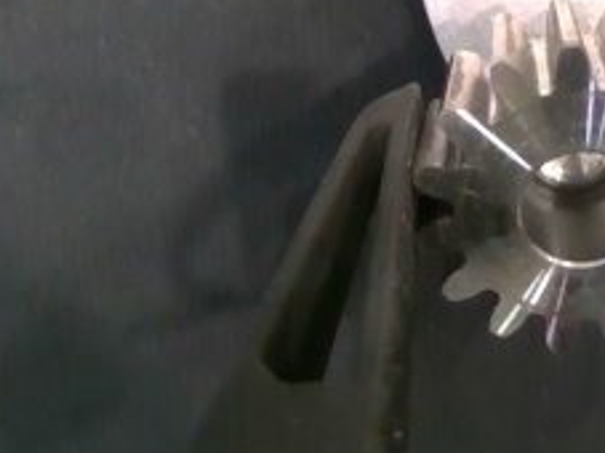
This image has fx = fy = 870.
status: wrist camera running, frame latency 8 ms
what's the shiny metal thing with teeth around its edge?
it's a silver metal gear.

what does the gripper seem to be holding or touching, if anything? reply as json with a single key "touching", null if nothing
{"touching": "metal gear"}

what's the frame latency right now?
the frame latency is 8 ms.

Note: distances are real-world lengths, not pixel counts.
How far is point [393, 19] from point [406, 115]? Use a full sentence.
Taking depth into account, point [393, 19] and point [406, 115] are 4.1 cm apart.

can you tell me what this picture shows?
a dark, pointed gripper finger with a slot in it sits against a shiny toothed metal part on the right, over a dark surface with part of a pale rounded object in the top right corner.

